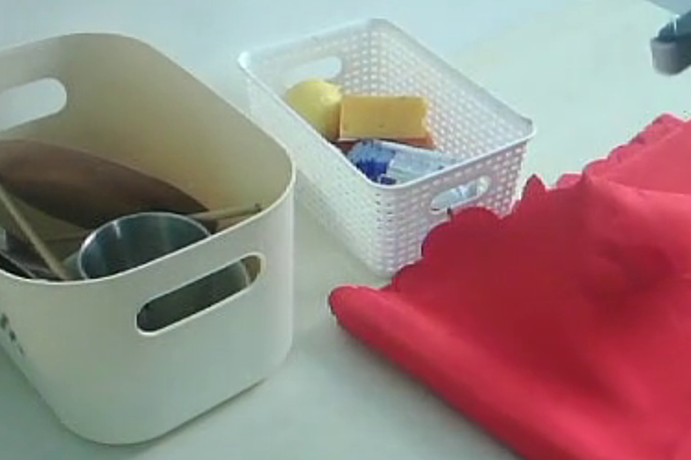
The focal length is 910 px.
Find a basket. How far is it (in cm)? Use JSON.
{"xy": [121, 383], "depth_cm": 50.1}
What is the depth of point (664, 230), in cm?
64.1
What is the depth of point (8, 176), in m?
0.578
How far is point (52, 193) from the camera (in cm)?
57.1
